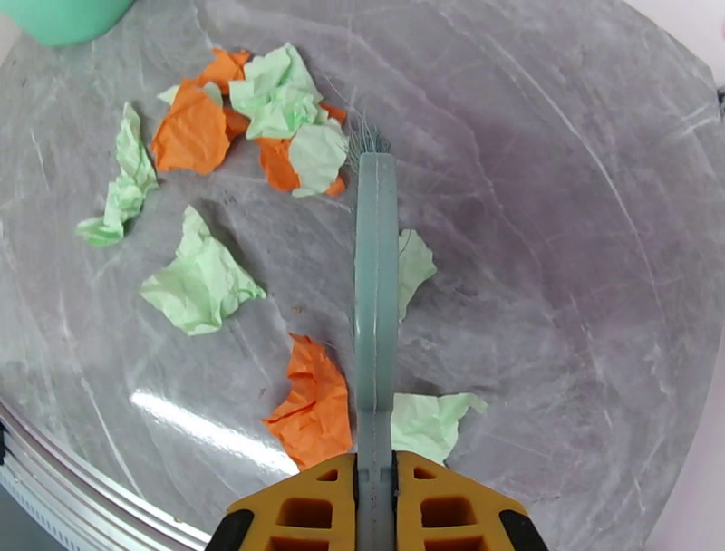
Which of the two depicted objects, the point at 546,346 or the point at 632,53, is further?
the point at 632,53

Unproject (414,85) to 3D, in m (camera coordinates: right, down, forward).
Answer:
(0.034, -0.154, 0.280)

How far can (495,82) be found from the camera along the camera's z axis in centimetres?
28.2

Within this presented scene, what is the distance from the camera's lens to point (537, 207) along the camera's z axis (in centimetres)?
27.3

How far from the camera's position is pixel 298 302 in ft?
0.865

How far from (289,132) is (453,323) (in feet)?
0.573

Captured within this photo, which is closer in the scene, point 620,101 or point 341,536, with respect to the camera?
point 341,536

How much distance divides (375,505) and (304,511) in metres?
0.017

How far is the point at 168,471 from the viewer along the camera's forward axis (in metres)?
0.250

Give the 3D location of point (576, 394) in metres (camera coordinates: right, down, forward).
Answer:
(0.163, 0.094, 0.261)

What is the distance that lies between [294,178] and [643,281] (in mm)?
302

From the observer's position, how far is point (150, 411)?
25.4 cm

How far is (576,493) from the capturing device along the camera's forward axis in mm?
253

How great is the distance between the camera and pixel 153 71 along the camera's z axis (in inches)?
10.97

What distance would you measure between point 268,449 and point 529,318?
21.6 centimetres

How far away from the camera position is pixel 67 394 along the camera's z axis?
0.252m

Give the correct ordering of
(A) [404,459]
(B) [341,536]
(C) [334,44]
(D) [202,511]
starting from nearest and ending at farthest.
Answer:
(B) [341,536] → (A) [404,459] → (D) [202,511] → (C) [334,44]
